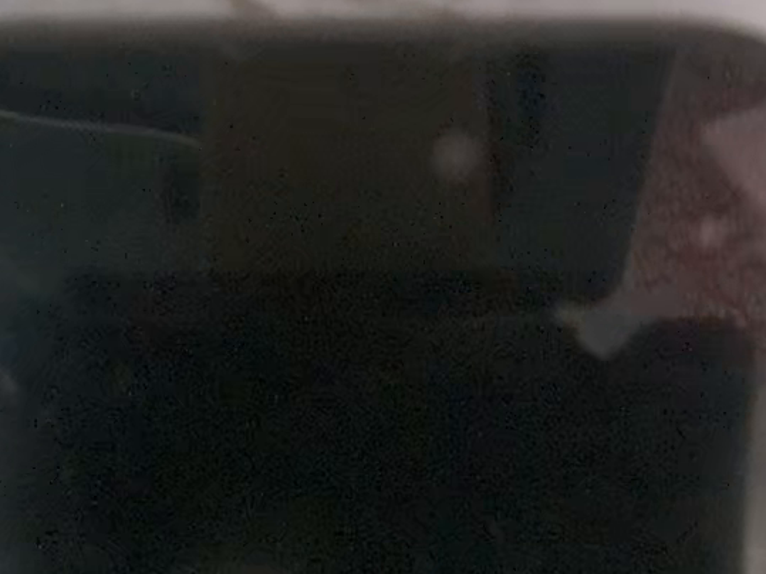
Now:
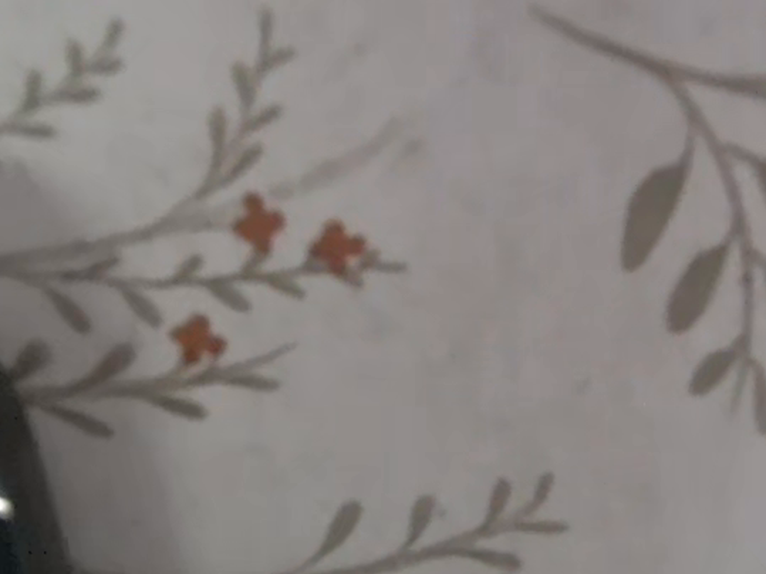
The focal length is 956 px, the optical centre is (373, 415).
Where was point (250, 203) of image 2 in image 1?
out of view
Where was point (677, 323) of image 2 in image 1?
out of view
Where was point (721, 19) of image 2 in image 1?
out of view
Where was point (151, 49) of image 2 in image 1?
out of view
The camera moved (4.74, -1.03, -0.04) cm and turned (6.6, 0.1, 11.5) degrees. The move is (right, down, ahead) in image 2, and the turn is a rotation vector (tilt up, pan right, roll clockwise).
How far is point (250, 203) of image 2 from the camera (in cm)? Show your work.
In image 1: out of view, so can't triangulate
Estimated depth ≈ 7.6 cm
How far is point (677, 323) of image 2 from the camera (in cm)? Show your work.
In image 1: out of view, so can't triangulate
Estimated depth ≈ 8.3 cm
